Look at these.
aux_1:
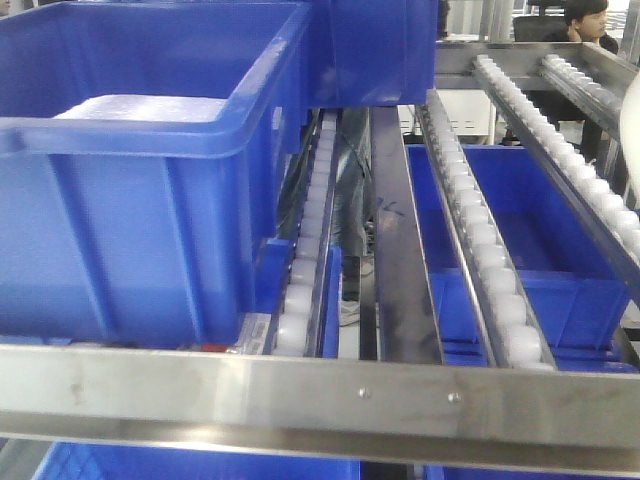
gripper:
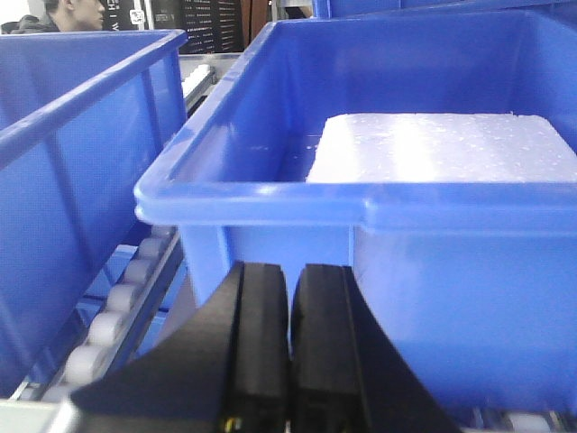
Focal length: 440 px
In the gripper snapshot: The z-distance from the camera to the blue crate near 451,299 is 23.7 centimeters.
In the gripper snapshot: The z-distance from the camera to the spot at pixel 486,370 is 26.9 centimeters.
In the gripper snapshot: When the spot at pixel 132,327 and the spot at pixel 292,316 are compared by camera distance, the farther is the spot at pixel 132,327.
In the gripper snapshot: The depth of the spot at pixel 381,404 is 7.0 centimeters.
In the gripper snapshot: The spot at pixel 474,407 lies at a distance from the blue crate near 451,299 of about 10.3 centimeters.
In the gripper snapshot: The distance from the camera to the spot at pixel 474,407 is 28.9 centimeters.
